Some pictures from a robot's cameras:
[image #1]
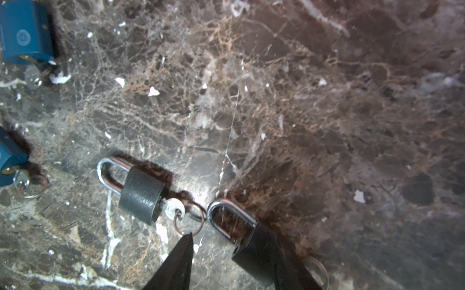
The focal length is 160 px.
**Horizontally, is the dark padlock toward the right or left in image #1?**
left

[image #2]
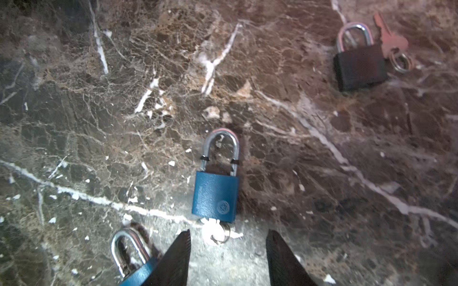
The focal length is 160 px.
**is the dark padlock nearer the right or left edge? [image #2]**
right

